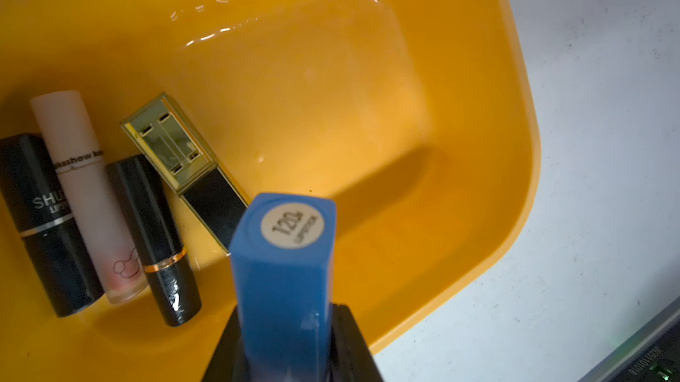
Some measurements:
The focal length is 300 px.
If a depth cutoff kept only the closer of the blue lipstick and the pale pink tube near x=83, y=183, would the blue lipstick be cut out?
no
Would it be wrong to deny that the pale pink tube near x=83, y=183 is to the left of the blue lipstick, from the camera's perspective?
yes
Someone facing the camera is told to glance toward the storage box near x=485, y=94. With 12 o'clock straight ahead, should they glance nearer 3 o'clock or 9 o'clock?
9 o'clock
